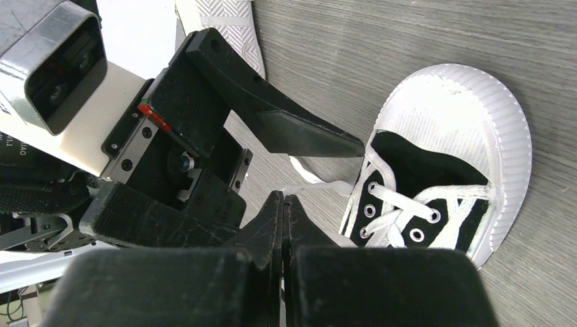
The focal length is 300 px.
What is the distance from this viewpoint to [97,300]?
0.031 meters

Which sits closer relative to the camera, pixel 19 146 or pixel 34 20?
pixel 34 20

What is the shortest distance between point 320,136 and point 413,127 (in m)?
0.057

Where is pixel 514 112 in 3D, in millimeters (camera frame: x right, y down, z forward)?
(120, -28, 156)

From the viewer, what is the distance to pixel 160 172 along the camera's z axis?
16.3 cm

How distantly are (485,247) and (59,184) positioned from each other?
0.266 meters

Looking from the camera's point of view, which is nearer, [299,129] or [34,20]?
[34,20]

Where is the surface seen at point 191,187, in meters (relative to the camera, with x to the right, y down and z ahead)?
(-0.058, 0.013, 0.172)

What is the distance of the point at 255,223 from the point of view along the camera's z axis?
100 millimetres

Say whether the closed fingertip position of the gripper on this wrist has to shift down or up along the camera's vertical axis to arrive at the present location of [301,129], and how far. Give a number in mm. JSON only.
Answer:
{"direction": "up", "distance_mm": 39}

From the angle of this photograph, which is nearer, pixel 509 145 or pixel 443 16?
pixel 509 145

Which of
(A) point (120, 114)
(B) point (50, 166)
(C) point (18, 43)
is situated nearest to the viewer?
(C) point (18, 43)

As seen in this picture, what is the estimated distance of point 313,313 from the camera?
0.100 ft

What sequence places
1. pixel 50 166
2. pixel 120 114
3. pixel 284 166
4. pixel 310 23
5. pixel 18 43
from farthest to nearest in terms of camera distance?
pixel 284 166
pixel 310 23
pixel 50 166
pixel 120 114
pixel 18 43

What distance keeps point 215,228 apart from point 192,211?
0.094ft

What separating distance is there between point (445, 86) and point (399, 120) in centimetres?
3.3

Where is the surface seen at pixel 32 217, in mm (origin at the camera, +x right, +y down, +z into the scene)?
(-192, 40, 217)

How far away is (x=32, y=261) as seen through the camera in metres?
0.360

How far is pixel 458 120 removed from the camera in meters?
0.161

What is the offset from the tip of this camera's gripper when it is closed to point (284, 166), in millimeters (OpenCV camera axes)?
(-3, -15, 201)

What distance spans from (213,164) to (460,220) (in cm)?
15.4

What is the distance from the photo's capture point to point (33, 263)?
36.1 centimetres

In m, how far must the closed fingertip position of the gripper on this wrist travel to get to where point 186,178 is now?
0.066

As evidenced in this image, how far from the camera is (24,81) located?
0.097 metres

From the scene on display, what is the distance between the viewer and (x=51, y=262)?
1.226 ft

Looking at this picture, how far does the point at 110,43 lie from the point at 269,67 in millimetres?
418

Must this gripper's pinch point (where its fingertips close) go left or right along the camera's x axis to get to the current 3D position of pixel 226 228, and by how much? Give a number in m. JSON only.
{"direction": "left", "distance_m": 0.030}
